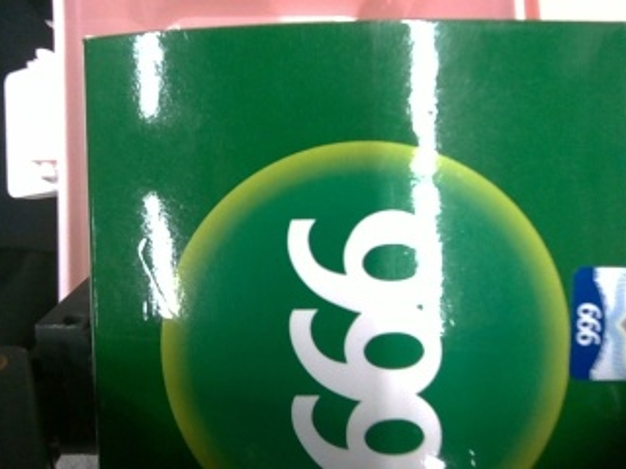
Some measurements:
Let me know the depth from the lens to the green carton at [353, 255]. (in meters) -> 0.062 meters.
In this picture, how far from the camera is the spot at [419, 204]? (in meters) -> 0.061 meters.
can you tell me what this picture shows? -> a close-up of a shiny green box with big white digits turned sideways inside a yellow-green ring, with something pink behind it and some dark parts at the left edge.
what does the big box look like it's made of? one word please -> cardboard
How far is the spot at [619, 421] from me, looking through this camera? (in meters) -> 0.067 meters.
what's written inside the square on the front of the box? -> it's a circle, not a square
